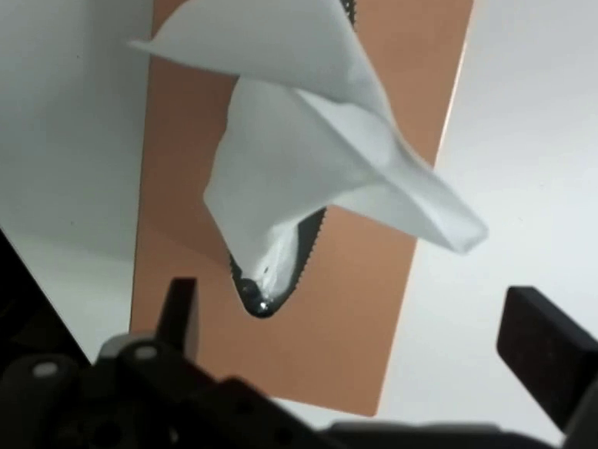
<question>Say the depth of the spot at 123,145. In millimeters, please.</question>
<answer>~345 mm.</answer>
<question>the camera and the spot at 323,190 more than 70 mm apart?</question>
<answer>Yep.</answer>
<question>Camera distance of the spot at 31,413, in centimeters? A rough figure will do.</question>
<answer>~9 cm.</answer>
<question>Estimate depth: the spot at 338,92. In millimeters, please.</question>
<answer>~129 mm.</answer>
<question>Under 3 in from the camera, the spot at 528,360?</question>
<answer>Nope.</answer>
